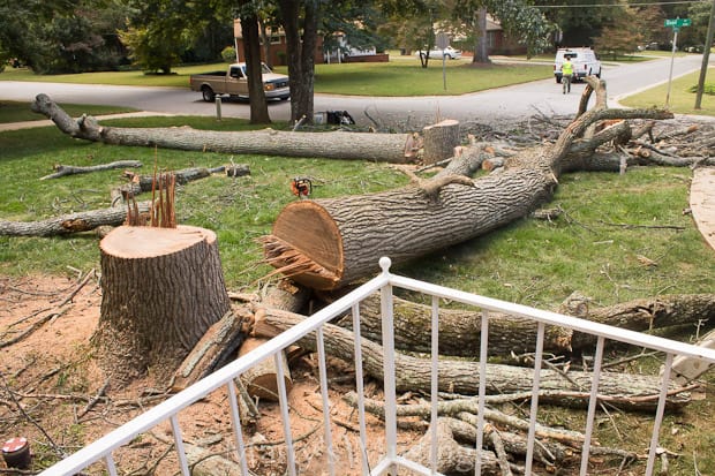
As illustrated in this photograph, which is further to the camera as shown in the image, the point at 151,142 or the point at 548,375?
the point at 151,142

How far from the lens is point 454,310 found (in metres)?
4.67

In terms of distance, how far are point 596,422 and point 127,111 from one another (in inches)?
784

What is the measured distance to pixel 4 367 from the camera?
4.09m

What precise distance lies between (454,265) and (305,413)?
9.53 ft

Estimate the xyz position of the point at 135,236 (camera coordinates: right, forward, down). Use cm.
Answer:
(-165, 411, -1)

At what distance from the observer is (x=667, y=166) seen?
962cm

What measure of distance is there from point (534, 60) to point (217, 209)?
42205 millimetres

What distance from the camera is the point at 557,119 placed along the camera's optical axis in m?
13.9

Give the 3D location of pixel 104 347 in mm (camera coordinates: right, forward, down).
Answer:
(-1828, 3998, 791)

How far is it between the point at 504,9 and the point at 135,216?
10.2m

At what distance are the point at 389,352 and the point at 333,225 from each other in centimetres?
224

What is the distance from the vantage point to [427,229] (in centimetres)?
576

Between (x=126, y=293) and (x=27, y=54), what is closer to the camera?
(x=126, y=293)

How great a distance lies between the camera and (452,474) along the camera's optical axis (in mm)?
3088

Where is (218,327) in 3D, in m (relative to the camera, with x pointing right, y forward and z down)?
(-1.00, 3.98, 0.65)

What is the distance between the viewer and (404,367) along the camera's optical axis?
3.90 meters

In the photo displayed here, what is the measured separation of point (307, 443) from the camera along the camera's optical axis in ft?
11.0

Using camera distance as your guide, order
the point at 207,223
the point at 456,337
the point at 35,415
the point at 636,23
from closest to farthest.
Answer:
the point at 35,415, the point at 456,337, the point at 207,223, the point at 636,23

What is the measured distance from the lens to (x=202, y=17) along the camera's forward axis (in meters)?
17.2

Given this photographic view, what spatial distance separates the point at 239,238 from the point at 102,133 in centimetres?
816

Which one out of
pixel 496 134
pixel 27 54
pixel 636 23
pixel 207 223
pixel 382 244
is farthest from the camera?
pixel 636 23

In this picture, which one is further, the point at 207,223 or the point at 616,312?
the point at 207,223
